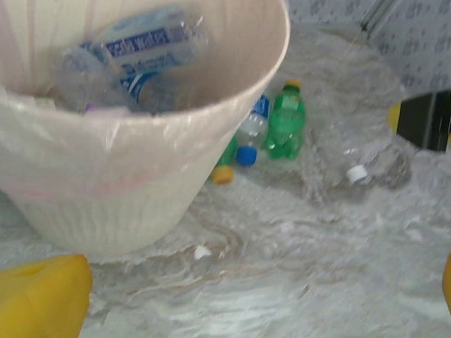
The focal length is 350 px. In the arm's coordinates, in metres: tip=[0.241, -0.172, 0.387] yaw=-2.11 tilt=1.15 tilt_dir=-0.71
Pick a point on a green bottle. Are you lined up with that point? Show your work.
Green bottle: pixel (223, 175)
Going straight down, the gripper lands: below the picture
Offset right in the picture: about 0.058 m
Offset up in the picture: about 0.235 m
Picture right, in the arm's axes = (cos(yaw), sin(yaw)) = (cos(-2.11), sin(-2.11)) = (-0.513, -0.858)
Picture up, in the arm's axes = (-sin(yaw), cos(yaw)) = (0.858, -0.513)
Move = offset right * picture right + offset up * picture up = 0.058 * (-0.513, -0.858) + 0.235 * (0.858, -0.513) = (0.172, -0.170) m
Goal = tip + move = (0.241, -0.172) + (0.172, -0.170) = (0.413, -0.342) m
Length of the move = sqrt(0.172^2 + (-0.170)^2) = 0.242 m
Lined up (within 0.02 m)? 0.242 >= 0.02, so no
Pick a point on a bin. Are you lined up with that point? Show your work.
Bin: pixel (103, 184)
Going straight down, the gripper lands: below the picture
Offset right in the picture: about -0.062 m
Offset up in the picture: about 0.086 m
Picture right, in the arm's axes = (cos(yaw), sin(yaw)) = (cos(-2.11), sin(-2.11)) = (-0.513, -0.858)
Picture up, in the arm's axes = (-sin(yaw), cos(yaw)) = (0.858, -0.513)
Move = offset right * picture right + offset up * picture up = -0.062 * (-0.513, -0.858) + 0.086 * (0.858, -0.513) = (0.106, 0.009) m
Goal = tip + move = (0.241, -0.172) + (0.106, 0.009) = (0.347, -0.163) m
Length of the move = sqrt(0.106^2 + 0.009^2) = 0.106 m
Lined up (within 0.02 m)? 0.106 >= 0.02, so no
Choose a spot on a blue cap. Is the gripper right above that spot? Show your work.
Blue cap: pixel (247, 154)
Going straight down, the gripper lands: below the picture
Offset right in the picture: about 0.092 m
Offset up in the picture: about 0.282 m
Picture right, in the arm's axes = (cos(yaw), sin(yaw)) = (cos(-2.11), sin(-2.11)) = (-0.513, -0.858)
Picture up, in the arm's axes = (-sin(yaw), cos(yaw)) = (0.858, -0.513)
Move = offset right * picture right + offset up * picture up = 0.092 * (-0.513, -0.858) + 0.282 * (0.858, -0.513) = (0.195, -0.224) m
Goal = tip + move = (0.241, -0.172) + (0.195, -0.224) = (0.436, -0.396) m
Length of the move = sqrt(0.195^2 + (-0.224)^2) = 0.297 m
Lined up (within 0.02 m)? 0.297 >= 0.02, so no
